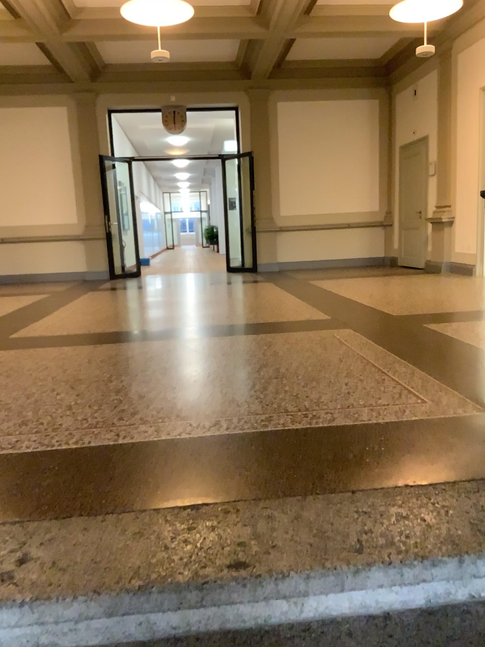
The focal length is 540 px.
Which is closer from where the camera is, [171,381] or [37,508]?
[37,508]

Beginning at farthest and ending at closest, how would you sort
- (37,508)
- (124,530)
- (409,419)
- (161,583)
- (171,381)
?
(171,381) > (409,419) > (37,508) > (124,530) > (161,583)

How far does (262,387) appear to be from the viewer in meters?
2.74

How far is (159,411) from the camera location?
7.87 feet

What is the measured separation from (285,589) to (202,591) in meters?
0.20

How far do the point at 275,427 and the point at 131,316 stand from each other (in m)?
2.96

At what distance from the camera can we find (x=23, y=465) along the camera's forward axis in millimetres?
1903

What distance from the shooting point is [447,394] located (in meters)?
2.50

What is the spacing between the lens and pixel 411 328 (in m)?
3.93

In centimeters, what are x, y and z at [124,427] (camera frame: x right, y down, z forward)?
(-49, 46, 223)

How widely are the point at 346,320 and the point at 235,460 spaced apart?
8.63 feet

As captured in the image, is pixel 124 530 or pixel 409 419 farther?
pixel 409 419

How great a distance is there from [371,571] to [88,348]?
9.35 feet

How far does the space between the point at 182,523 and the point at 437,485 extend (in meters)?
0.78

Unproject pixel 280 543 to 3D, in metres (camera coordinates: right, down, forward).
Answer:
(0.10, 0.58, 1.38)

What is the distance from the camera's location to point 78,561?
1.34 metres

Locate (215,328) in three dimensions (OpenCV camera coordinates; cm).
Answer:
(-21, 10, 427)

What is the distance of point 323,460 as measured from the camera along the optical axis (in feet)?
6.08

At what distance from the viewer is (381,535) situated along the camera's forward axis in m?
1.40

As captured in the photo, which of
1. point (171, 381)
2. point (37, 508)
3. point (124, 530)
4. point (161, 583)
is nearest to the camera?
point (161, 583)

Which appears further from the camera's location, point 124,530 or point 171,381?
point 171,381

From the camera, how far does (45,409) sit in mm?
2523

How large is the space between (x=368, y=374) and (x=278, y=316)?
5.99 ft
